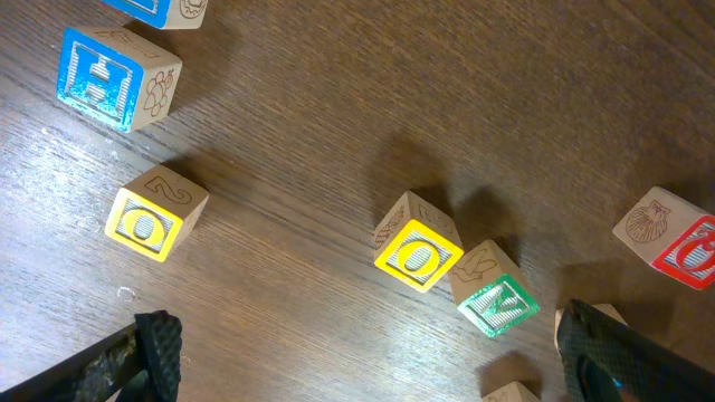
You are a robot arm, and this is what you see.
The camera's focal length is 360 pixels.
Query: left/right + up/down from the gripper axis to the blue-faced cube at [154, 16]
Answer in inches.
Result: To line the gripper up with the blue-faced cube at [154, 16] in its own frame, it should move 2.8 inches to the left and 3.0 inches up.
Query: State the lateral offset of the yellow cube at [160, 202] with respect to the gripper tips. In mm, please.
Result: 89 millimetres to the left to line up with the yellow cube at [160, 202].
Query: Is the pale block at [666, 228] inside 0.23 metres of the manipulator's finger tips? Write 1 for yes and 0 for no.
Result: 1
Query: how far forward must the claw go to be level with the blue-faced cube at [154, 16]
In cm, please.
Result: The blue-faced cube at [154, 16] is 7.2 centimetres ahead.
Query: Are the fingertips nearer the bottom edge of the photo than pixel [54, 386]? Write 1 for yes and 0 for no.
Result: 0.
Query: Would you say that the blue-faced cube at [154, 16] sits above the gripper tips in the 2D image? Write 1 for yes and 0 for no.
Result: 1.
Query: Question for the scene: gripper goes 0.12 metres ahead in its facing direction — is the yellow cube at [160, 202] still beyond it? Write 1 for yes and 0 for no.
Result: 0
